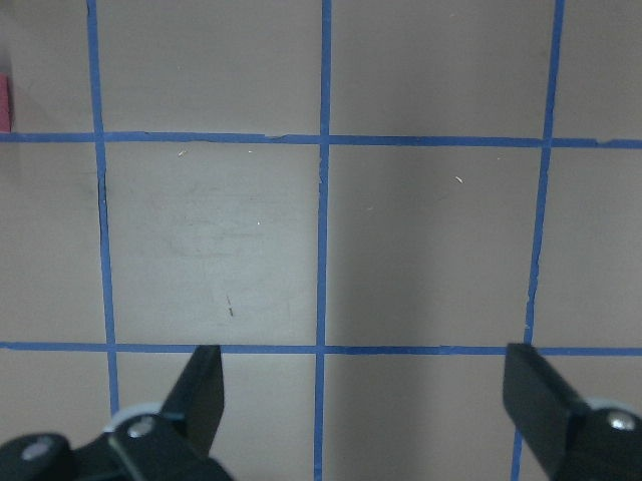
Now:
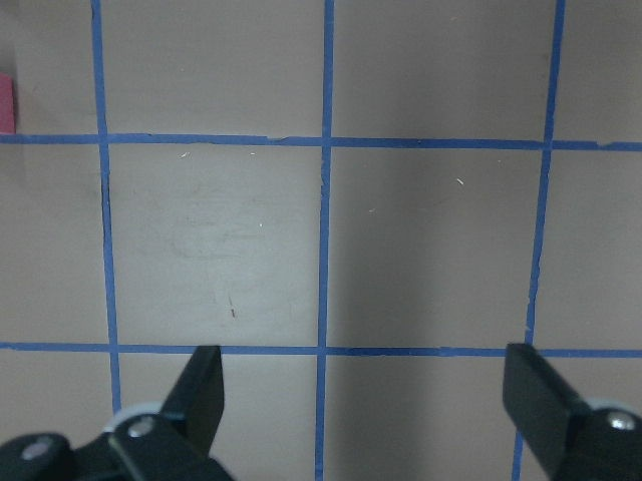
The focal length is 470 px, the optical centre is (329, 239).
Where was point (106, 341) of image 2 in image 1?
[104, 340]
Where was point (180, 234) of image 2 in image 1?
[177, 233]
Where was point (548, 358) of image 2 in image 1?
[547, 357]
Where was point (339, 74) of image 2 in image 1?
[337, 71]
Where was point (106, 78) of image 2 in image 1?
[102, 76]
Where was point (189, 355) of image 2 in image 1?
[188, 354]
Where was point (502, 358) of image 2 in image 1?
[501, 356]
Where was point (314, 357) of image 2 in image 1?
[313, 356]
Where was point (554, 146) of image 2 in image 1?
[553, 144]
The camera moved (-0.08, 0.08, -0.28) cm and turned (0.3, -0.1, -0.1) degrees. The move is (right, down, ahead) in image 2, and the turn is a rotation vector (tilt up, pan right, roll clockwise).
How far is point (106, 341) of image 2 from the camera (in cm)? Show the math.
Match in image 1: (104, 340)
Lens distortion: small
Corrected for the turn = (104, 340) rotated by (-0.3, 0.1, 0.1) degrees = (105, 342)
Parallax in x = 105 - 106 = -1 px, too small to triangulate
Estimated depth ≈ 53.9 cm
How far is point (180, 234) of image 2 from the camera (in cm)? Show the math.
Match in image 1: (177, 233)
Lens distortion: small
Corrected for the turn = (177, 233) rotated by (-0.3, 0.1, 0.1) degrees = (178, 235)
Parallax in x = 178 - 180 = -2 px, too small to triangulate
Estimated depth ≈ 52.0 cm
